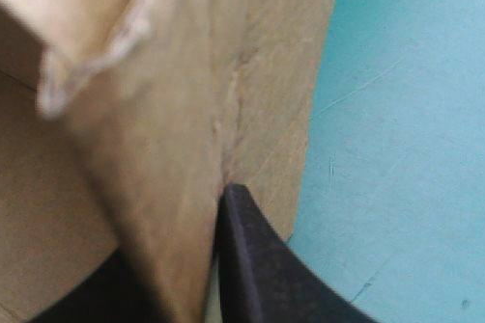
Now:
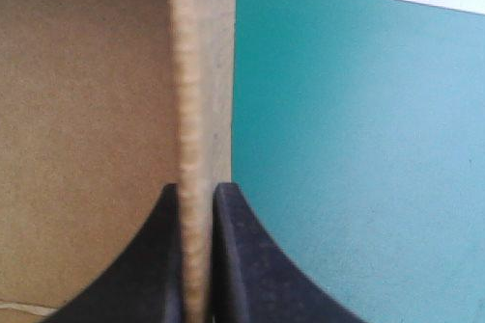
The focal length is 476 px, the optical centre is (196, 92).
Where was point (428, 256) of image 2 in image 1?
[449, 175]
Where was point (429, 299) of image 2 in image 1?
[434, 255]
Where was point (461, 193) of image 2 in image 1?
out of view
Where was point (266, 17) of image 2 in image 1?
out of view
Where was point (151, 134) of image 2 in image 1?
out of view
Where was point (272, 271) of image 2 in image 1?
on the gripper
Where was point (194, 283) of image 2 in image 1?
moved
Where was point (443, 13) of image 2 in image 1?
out of view
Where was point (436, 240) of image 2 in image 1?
[471, 147]
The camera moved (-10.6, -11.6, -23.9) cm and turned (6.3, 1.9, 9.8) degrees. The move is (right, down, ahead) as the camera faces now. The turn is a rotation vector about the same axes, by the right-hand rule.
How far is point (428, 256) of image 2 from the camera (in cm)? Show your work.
Same point in image 1: (449, 175)
Lens distortion: small
With the camera's turn undone = (449, 175) rotated by (-6.3, -1.9, -9.8) degrees = (449, 184)
Parallax in y = 184 - 256 = -72 px
Pixels from centre = 184 - 92 = 92 px
Depth = (focal length * move down - pixels from centre * move ahead) / parallax = (476 * (-11.6) - 92 * (-23.9)) / (-72) = (-5521.6 - (-2198.8)) / (-72) = -3322.8 / (-72) = 46.2 cm
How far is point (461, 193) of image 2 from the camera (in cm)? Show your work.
Same point in image 1: out of view, so can't triangulate
Depth: about 49.2 cm
